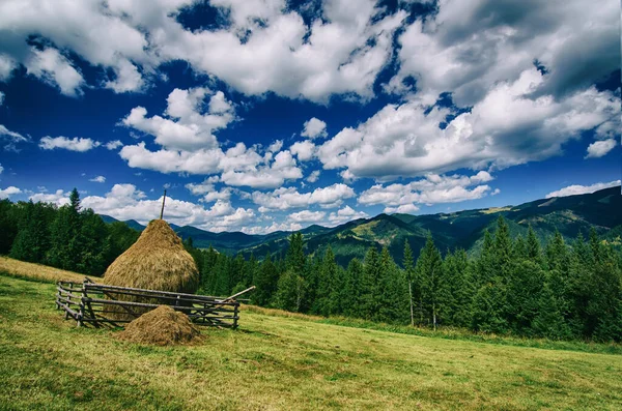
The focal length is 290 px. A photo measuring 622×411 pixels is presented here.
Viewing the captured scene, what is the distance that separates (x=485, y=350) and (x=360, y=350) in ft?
34.0

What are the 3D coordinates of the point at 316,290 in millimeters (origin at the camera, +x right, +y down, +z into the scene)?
(1521, 22681, 76812)

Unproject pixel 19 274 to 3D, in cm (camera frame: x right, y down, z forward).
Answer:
(-2998, 714, 2958)

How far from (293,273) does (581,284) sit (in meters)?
55.8

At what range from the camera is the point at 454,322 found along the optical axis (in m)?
60.9

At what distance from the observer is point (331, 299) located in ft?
235

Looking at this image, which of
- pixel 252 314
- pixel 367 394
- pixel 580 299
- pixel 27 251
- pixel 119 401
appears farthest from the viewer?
pixel 27 251

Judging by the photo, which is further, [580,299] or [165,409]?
[580,299]

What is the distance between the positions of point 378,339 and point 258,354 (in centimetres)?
1323

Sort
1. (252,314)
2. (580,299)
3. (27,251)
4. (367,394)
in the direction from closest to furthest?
(367,394) → (252,314) → (580,299) → (27,251)

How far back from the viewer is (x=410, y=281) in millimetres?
65188

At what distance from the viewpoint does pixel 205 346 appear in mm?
12633

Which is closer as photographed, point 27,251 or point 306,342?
point 306,342

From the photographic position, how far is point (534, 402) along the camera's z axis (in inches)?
398

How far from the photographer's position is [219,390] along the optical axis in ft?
26.6

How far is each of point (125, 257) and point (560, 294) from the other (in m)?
60.8

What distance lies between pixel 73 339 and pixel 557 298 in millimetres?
60839

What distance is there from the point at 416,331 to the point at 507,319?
29.9 m

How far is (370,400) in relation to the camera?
888 centimetres

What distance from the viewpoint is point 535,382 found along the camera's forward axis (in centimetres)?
1270

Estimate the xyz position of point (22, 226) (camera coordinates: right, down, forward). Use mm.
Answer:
(-67443, 4843, 67250)

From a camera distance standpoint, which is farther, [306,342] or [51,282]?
[51,282]

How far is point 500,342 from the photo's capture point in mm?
26734
